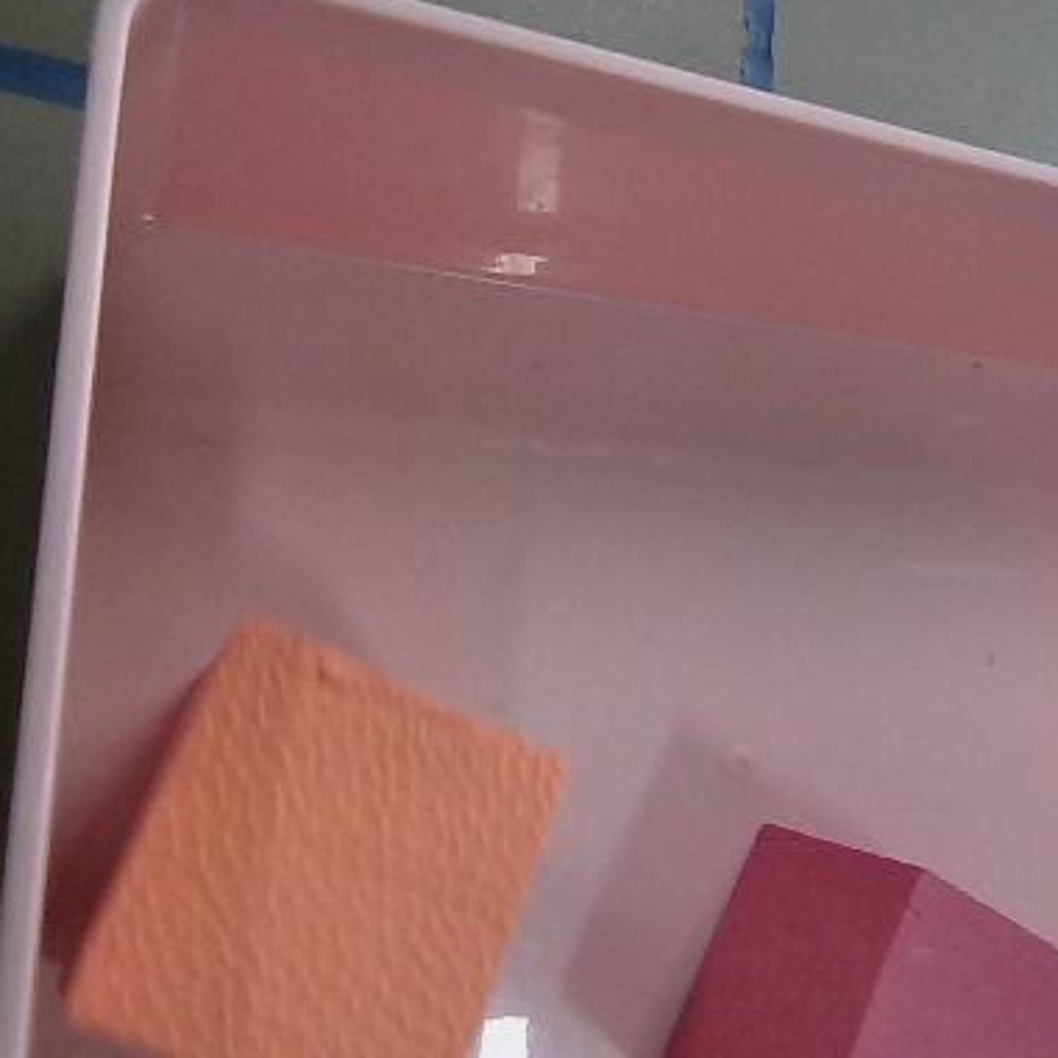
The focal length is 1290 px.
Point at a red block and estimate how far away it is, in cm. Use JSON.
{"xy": [845, 953], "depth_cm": 26.6}
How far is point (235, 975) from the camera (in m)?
0.205
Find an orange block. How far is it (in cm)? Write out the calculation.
Location: (332, 856)
Endpoints: (145, 812), (501, 964)
Span in pixels = sqrt((501 - 145)^2 + (964 - 812)^2) = 387 px
True span ≈ 6.6 cm
Distance = focal length * true span / span in pixels = 1290 * 6.6 / 387 = 22.0 cm
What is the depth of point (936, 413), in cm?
36.2
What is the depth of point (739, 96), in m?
0.221
